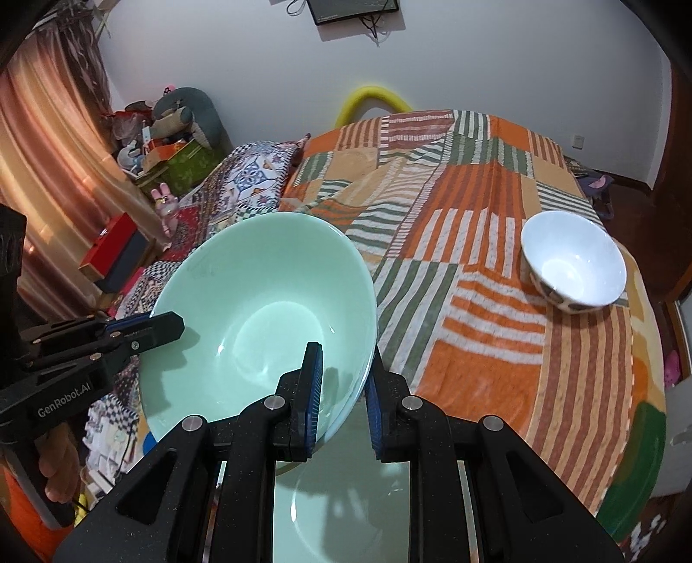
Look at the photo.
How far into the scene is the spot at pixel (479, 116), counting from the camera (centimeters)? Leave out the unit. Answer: 51.4
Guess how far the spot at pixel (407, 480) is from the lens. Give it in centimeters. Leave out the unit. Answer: 17.1
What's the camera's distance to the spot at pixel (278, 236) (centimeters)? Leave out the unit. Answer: 15.2
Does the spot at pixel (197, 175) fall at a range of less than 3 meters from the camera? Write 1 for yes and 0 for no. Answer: 1
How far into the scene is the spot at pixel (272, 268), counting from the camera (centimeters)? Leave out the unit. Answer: 16.1
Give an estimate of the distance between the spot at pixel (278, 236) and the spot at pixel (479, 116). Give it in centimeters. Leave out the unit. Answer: 68.1
